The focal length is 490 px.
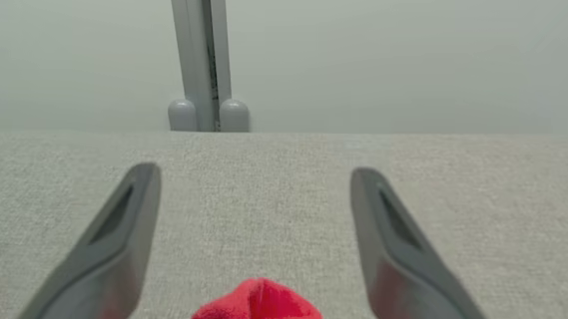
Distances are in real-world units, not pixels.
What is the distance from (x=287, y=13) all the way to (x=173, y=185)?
0.336 meters

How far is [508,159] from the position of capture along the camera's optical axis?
0.323 m

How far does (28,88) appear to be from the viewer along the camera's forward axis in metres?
0.633

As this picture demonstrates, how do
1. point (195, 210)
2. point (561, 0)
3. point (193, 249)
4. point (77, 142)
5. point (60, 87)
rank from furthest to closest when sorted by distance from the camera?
1. point (60, 87)
2. point (561, 0)
3. point (77, 142)
4. point (195, 210)
5. point (193, 249)

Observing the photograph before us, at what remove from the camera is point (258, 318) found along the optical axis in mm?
132

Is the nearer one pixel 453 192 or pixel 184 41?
pixel 453 192

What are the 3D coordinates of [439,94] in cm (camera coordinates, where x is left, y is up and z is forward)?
(-19.0, 8.1, 60.7)

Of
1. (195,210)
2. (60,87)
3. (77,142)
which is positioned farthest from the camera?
(60,87)

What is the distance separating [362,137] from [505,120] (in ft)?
1.150

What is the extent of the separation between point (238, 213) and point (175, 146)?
0.095m

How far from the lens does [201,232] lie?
0.255m

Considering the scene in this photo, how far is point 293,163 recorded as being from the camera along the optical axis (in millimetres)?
316

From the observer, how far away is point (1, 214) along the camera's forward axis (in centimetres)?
26.7

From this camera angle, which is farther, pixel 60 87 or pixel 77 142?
pixel 60 87

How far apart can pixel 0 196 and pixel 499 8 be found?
0.520m

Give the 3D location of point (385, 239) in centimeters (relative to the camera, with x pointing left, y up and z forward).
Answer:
(-1.7, -1.4, 8.5)

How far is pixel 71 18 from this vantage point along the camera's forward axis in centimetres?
57.7

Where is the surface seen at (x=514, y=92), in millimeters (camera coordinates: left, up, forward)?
(-278, 82, 599)

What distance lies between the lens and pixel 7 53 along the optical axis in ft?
1.989

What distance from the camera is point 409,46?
22.63 inches

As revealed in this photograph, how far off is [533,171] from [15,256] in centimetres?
30.1

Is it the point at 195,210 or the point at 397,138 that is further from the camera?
the point at 397,138

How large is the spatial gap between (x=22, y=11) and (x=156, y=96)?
189mm
